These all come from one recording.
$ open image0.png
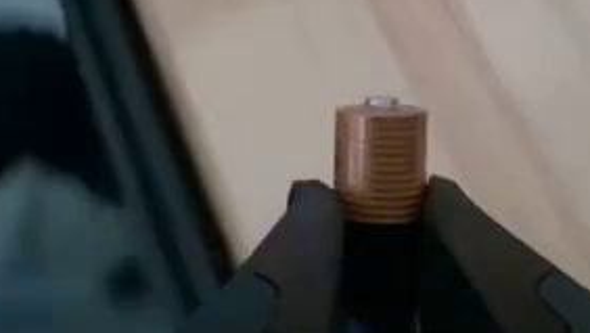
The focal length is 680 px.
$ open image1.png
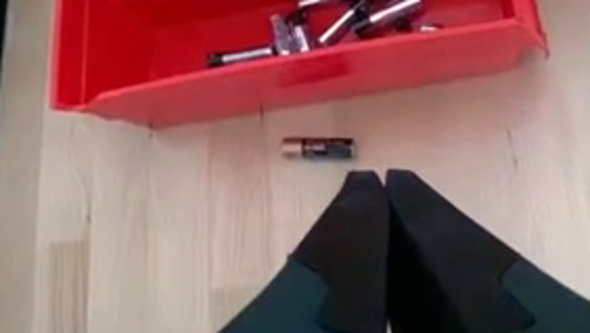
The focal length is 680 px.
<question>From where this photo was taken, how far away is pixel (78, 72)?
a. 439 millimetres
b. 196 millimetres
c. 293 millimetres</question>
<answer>a</answer>
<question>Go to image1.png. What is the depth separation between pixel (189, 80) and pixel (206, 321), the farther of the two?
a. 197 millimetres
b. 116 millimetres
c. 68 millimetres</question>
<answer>c</answer>
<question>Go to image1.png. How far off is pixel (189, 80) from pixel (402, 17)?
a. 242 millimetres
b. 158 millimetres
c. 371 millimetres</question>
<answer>b</answer>
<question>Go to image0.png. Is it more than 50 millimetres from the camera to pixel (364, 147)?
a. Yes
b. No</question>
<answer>a</answer>
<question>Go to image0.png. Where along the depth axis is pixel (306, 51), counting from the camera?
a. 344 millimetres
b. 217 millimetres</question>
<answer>b</answer>
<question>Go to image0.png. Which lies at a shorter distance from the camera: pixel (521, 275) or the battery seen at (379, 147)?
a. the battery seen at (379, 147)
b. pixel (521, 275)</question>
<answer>b</answer>
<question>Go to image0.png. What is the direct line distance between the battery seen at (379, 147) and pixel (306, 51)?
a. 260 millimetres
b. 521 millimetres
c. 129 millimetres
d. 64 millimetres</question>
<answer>c</answer>
